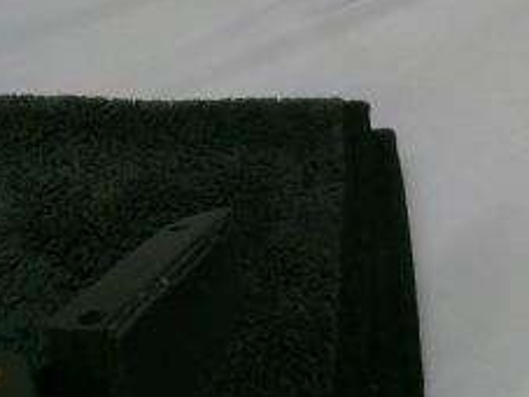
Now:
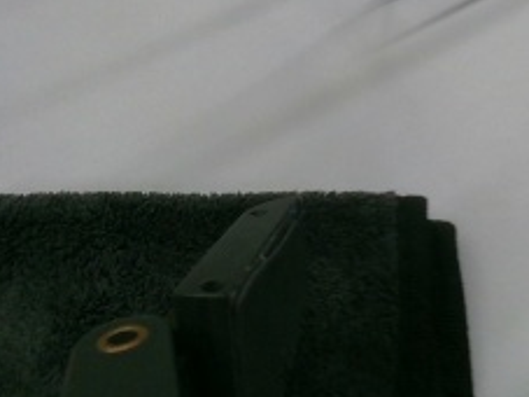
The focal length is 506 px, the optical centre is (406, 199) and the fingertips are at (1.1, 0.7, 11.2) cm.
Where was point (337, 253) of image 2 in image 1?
[289, 144]
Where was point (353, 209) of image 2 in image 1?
[303, 107]
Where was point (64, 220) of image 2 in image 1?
[28, 114]
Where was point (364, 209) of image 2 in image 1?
[314, 107]
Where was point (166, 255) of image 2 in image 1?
[127, 151]
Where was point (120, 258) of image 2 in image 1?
[82, 150]
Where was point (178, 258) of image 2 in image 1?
[138, 153]
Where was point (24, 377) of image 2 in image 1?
out of view
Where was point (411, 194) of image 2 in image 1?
[355, 100]
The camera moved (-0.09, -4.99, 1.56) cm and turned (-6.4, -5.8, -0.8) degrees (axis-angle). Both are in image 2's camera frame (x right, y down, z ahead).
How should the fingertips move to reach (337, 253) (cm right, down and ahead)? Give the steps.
Same point in image 1: (289, 144)
Lens distortion: small
Corrected for the turn = (289, 144) rotated by (6.4, 5.8, 0.8) degrees = (341, 86)
Shift in y = 86 - 253 = -167 px
Pixels from centre = 86 - 199 = -113 px
Depth = (focal length · move down - pixels from centre · move ahead) / shift = (506 · (-4.99) - (-113) · 1.56) / (-167) = (-2524.94 - (-176.28)) / (-167) = -2348.66 / (-167) = 14.1 cm
Right of the camera = (x - centre x) · depth / focal length = (337 - 406) · 14.1 / 506 = -1.9 cm
Down from the camera = (y - centre y) · depth / focal length = (253 - 199) · 14.1 / 506 = 1.5 cm
From the fingertips = (right, down, depth) - fingertips = (-1.9, 1.5, 14.1) - (1.1, 0.7, 11.2) = (-3.0, 0.8, 2.9) cm
Would closing now pinch that exact spot? no
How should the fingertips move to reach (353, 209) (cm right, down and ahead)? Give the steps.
Same point in image 1: (303, 107)
Lens distortion: small
Corrected for the turn = (303, 107) rotated by (6.4, 5.8, 0.8) degrees = (355, 48)
Shift in y = 48 - 209 = -161 px
Pixels from centre = 48 - 199 = -151 px
Depth = (focal length · move down - pixels from centre · move ahead) / shift = (506 · (-4.99) - (-151) · 1.56) / (-161) = (-2524.94 - (-235.56)) / (-161) = -2289.38 / (-161) = 14.2 cm
Right of the camera = (x - centre x) · depth / focal length = (353 - 406) · 14.2 / 506 = -1.5 cm
Down from the camera = (y - centre y) · depth / focal length = (209 - 199) · 14.2 / 506 = 0.3 cm
From the fingertips = (right, down, depth) - fingertips = (-1.5, 0.3, 14.2) - (1.1, 0.7, 11.2) = (-2.6, -0.4, 3.0) cm
Would closing now pinch that exact spot? no
